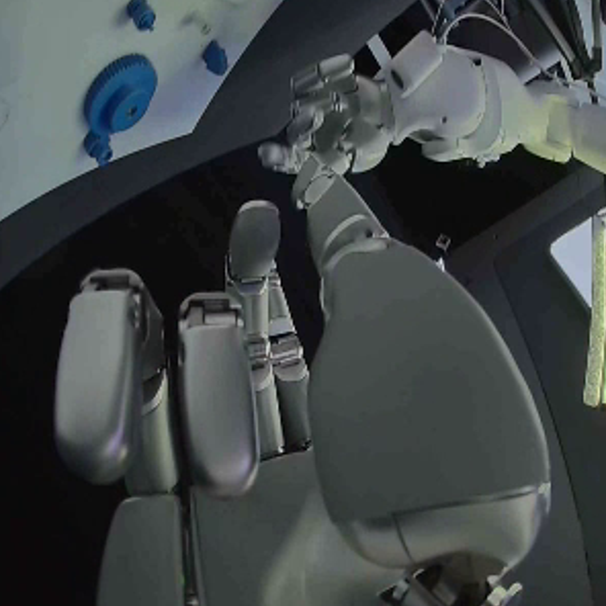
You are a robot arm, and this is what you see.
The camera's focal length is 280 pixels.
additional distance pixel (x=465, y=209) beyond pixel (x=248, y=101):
2165 mm
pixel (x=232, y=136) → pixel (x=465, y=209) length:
2852 mm
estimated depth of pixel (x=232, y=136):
486 mm
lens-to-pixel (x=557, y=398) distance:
1120 mm
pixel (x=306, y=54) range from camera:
386 mm
